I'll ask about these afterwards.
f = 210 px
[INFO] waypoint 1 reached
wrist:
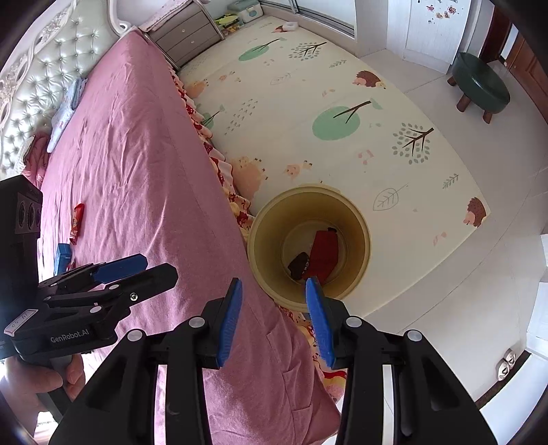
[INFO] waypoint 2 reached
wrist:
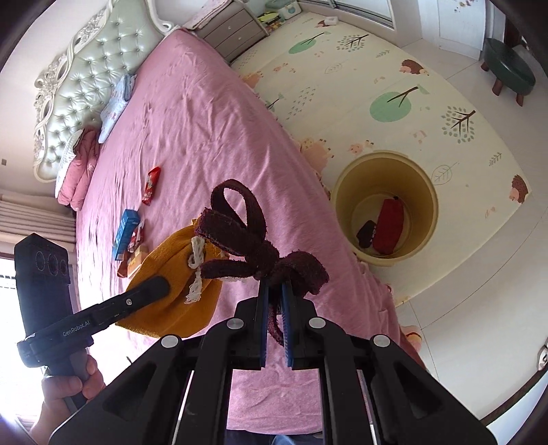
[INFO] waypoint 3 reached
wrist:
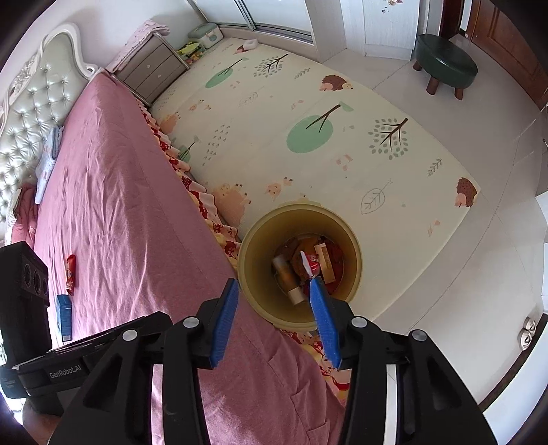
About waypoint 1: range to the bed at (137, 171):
0.326 m.
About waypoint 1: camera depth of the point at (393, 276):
0.634 m.
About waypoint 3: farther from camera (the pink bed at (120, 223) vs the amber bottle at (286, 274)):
The amber bottle.
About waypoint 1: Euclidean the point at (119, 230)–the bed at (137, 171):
0.116 m.
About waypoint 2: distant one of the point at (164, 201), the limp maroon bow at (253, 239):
The point at (164, 201).
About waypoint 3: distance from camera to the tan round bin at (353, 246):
0.434 m.
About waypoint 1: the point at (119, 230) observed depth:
0.318 m.
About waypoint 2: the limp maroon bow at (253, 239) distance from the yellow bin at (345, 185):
0.500 m.
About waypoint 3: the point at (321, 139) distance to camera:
0.767 m.
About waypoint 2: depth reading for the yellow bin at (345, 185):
0.551 m.
